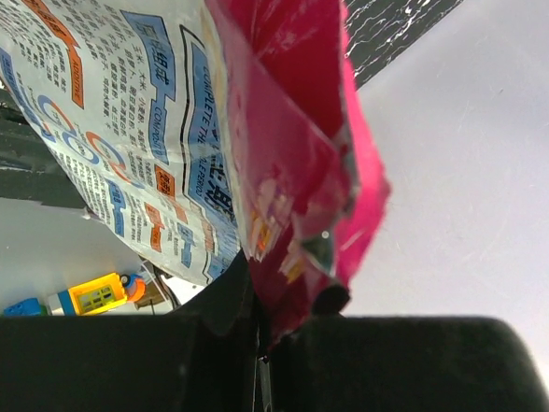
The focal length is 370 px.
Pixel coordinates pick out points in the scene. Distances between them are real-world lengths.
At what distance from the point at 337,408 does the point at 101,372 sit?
0.020m

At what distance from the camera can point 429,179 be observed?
2.029 ft

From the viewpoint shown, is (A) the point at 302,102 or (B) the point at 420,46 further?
(B) the point at 420,46

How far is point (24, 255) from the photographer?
1.838 ft

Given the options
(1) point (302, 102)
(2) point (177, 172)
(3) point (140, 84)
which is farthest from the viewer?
(2) point (177, 172)

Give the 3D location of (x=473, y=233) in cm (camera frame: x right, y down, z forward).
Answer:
(31.4, 4.3, 57.9)

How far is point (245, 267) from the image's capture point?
110 millimetres

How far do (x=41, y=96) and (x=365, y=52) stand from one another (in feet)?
1.672

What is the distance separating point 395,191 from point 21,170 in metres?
0.553

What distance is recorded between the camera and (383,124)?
66.4 centimetres

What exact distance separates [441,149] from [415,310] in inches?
10.71

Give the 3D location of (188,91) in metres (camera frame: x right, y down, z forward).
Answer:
(-0.033, -0.044, 0.140)

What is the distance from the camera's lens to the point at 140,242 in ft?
0.922

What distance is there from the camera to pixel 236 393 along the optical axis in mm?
63

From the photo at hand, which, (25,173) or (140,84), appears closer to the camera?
(140,84)

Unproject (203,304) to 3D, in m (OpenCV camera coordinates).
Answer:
(-0.016, 0.022, 0.083)

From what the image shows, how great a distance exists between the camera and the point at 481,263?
0.569 metres

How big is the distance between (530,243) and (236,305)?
602 mm

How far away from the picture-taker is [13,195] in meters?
0.437

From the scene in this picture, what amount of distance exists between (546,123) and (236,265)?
626mm

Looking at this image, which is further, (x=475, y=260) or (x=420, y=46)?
(x=420, y=46)

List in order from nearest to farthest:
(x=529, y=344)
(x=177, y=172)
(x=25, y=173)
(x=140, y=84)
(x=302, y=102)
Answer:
(x=302, y=102) < (x=140, y=84) < (x=177, y=172) < (x=25, y=173) < (x=529, y=344)

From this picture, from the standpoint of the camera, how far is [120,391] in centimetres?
2.9
